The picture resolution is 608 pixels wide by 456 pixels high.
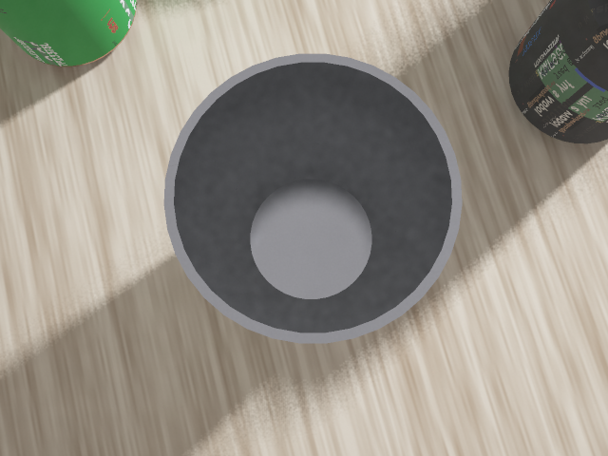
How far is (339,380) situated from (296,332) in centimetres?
9.9

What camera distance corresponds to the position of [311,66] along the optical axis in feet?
0.563

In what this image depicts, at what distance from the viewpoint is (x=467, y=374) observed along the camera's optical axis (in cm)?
24.5

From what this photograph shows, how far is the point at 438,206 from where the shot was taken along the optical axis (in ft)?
0.565

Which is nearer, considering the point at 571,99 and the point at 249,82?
the point at 249,82

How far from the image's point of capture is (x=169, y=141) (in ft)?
0.870

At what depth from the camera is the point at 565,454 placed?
0.239 meters

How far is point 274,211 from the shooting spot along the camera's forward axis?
0.255 meters

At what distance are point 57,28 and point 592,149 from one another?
0.255 meters

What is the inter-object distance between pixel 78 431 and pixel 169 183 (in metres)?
0.144

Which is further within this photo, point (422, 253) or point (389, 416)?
point (389, 416)

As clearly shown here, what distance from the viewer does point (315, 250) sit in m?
0.251

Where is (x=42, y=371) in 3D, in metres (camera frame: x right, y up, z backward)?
(-0.120, -0.066, -0.246)

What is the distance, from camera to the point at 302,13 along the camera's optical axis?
10.88 inches

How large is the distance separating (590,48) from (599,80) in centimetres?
1.4

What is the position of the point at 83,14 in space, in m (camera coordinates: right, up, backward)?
(-0.097, 0.094, -0.236)

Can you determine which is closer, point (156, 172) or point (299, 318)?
point (299, 318)
